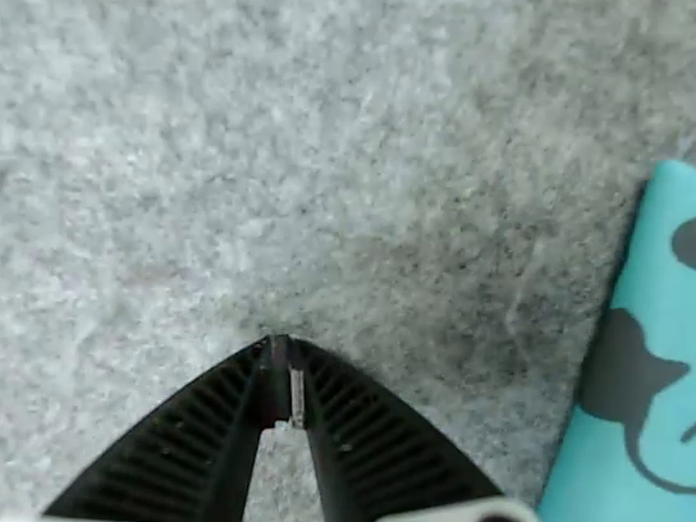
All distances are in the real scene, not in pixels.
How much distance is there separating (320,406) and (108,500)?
38 mm

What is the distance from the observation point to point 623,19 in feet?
0.350

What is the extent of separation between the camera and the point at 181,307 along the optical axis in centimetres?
11.9

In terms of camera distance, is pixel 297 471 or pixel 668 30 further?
pixel 297 471

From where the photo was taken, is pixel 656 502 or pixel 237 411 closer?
pixel 237 411

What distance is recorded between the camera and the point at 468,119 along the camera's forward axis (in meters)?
0.110

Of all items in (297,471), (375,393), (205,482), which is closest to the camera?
(205,482)

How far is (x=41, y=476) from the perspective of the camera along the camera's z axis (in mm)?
130

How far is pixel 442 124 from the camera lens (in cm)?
11.0

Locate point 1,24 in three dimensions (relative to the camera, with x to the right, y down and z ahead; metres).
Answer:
(-0.061, -0.041, 0.099)

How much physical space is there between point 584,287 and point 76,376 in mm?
108

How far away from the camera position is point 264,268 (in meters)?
0.117

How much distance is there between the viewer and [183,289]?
0.385 feet

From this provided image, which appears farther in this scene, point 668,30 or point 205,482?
point 668,30

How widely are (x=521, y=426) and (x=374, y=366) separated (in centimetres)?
3.6

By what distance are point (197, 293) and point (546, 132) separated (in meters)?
0.075

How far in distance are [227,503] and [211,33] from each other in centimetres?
8.0

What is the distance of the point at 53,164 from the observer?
0.352 feet

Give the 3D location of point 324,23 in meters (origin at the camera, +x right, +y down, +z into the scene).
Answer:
(-0.004, -0.042, 0.103)

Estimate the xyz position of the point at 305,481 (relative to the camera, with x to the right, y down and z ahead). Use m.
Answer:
(-0.010, 0.051, 0.136)

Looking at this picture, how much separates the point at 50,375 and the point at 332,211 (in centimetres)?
7.0

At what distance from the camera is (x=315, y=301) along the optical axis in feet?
0.395

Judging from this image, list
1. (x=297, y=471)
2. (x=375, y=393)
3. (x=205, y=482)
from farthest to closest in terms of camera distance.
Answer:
(x=297, y=471) > (x=375, y=393) > (x=205, y=482)
